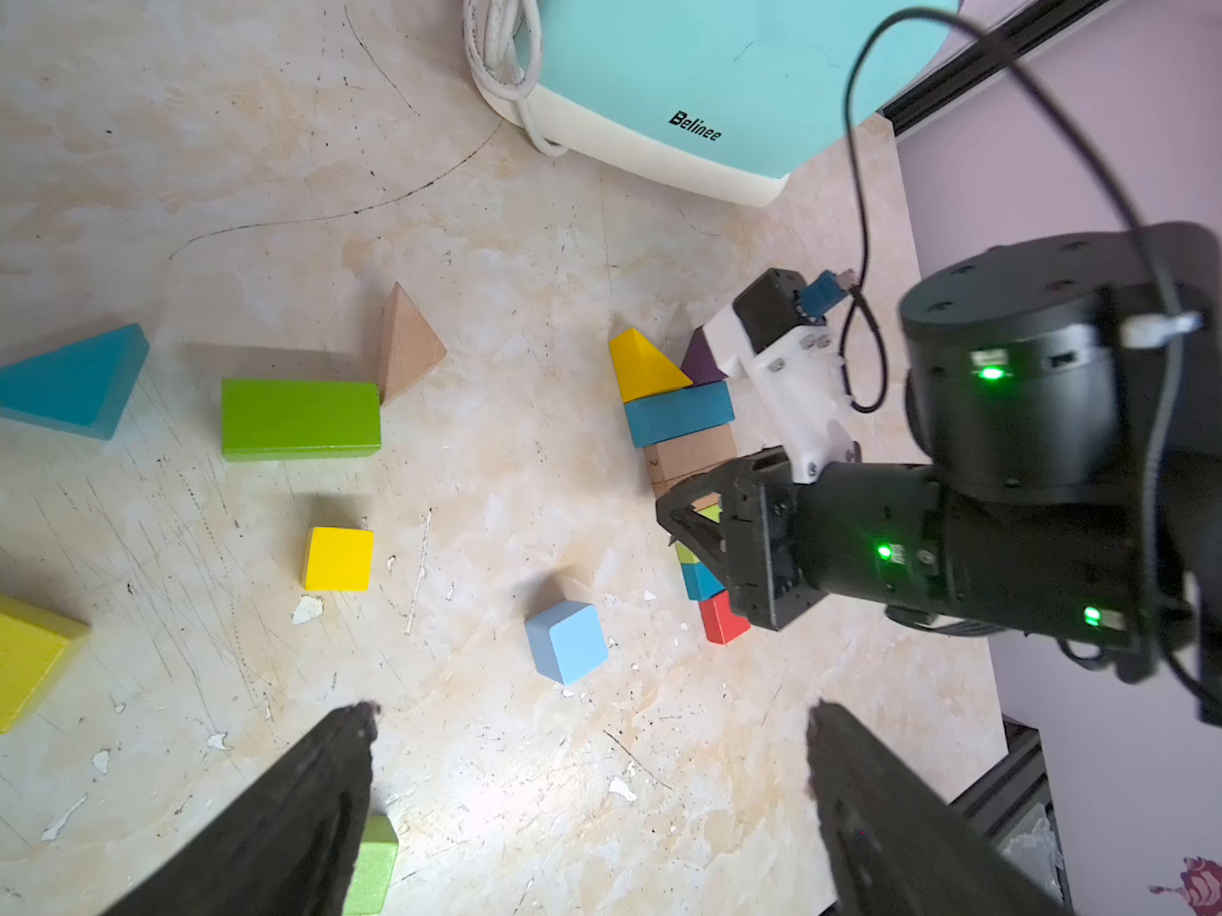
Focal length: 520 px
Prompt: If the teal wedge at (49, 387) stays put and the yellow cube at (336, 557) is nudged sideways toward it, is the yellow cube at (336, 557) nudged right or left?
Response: left

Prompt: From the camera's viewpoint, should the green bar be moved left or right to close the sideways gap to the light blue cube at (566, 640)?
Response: right

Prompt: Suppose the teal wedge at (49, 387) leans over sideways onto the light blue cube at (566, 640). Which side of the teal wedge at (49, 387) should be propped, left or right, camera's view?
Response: right

